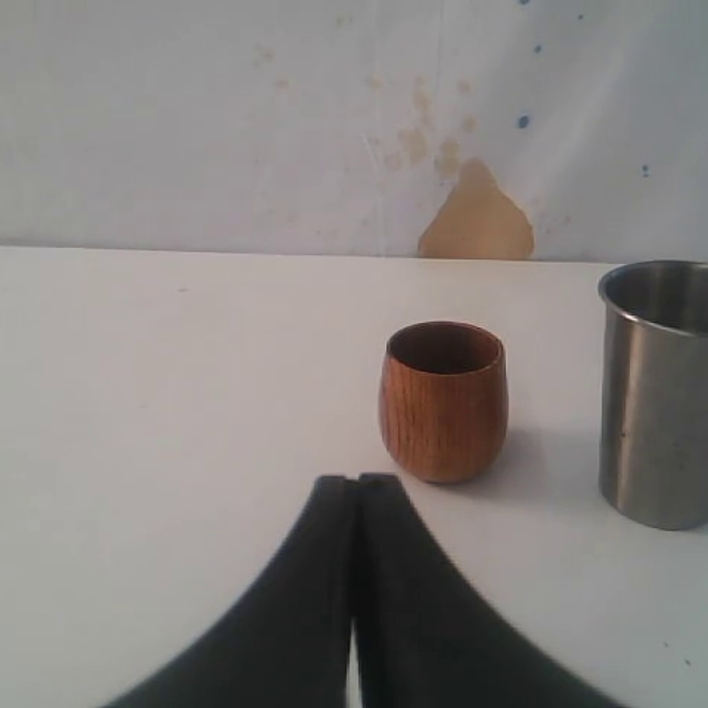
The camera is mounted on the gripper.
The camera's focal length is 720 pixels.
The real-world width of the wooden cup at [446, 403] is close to 0.072 m.
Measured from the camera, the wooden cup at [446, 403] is 0.395 m away.
